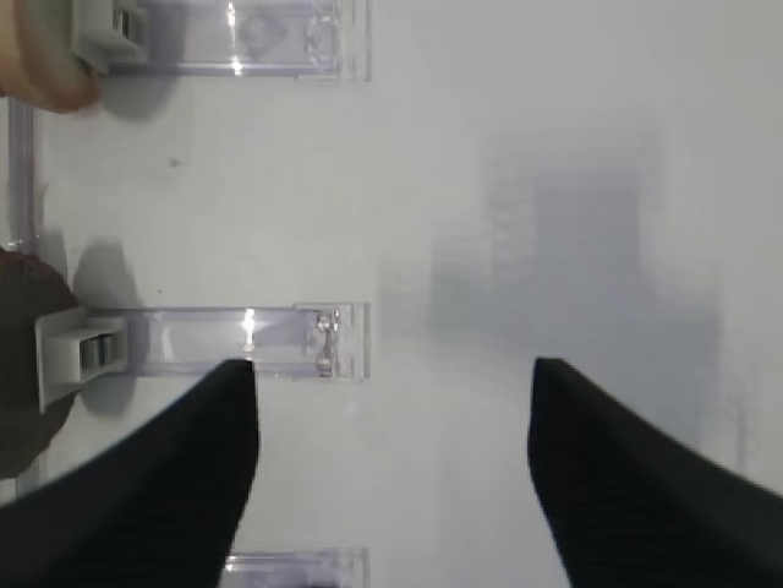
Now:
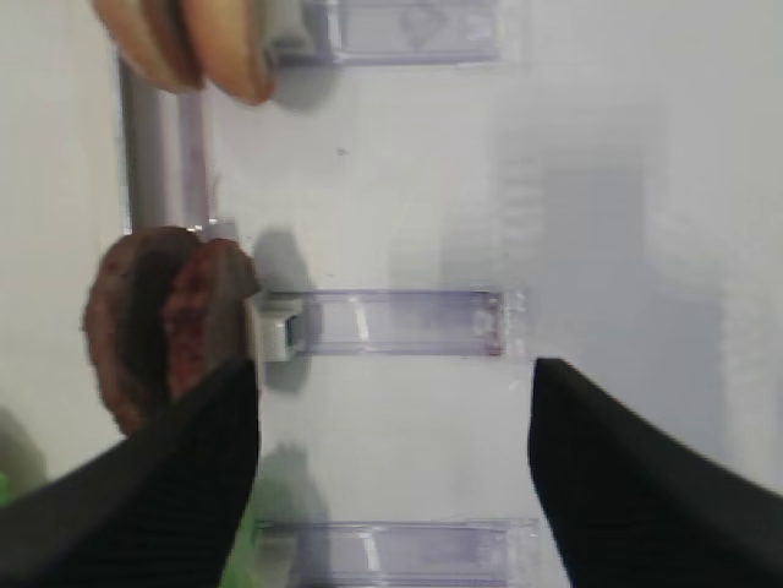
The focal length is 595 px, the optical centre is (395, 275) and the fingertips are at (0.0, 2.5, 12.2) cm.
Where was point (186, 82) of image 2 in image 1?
out of view
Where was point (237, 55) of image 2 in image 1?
[11, 58]
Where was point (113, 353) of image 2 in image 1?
out of view
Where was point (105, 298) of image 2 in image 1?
out of view
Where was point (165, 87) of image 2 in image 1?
out of view
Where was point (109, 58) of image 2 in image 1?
out of view
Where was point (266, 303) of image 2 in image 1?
[83, 320]
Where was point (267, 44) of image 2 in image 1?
[77, 50]
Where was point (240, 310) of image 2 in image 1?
[32, 328]
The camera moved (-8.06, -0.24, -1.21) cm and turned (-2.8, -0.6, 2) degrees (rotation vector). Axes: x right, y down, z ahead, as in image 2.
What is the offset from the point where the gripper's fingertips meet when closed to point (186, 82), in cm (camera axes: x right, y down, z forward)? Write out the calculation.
Match in image 1: out of view, so can't triangulate
Depth: about 24.6 cm
Right of the camera: about -8.5 cm
Down from the camera: about -7.9 cm
Offset = (right, down, depth) - fingertips = (-8.5, -7.9, 24.6) - (0.0, 2.5, 12.2) = (-8.5, -10.4, 12.4) cm
Is that point where the fingertips would close? no
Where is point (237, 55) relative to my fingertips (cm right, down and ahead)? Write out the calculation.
Match in image 1: (11, 58)
Lens distortion: small
Without the rotation = (11, 58) rotated by (2.8, 0.6, -2) degrees = (5, 40)
Disparity in x = 5 - 237 = -232 px
Pixels from centre = 5 - 395 = -390 px
Depth = (focal length * move right - pixels from centre * move ahead) / disparity = (595 * (-8.06) - (-390) * (-1.21)) / (-232) = (-4795.7 - 471.9) / (-232) = -5267.6 / (-232) = 22.7 cm
Right of the camera: about -5.9 cm
Down from the camera: about -8.3 cm
Offset = (right, down, depth) - fingertips = (-5.9, -8.3, 22.7) - (0.0, 2.5, 12.2) = (-5.9, -10.8, 10.5) cm
Is that point where the fingertips would close? no
